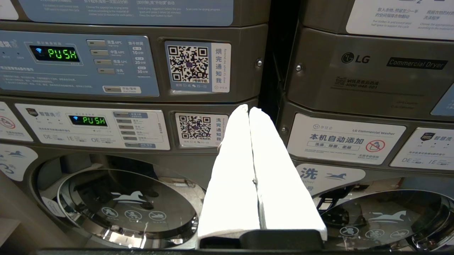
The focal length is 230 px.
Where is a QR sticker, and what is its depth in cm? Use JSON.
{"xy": [188, 57], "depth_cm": 35.6}
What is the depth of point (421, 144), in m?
0.427
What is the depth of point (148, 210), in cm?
68.5
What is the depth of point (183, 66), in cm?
36.7
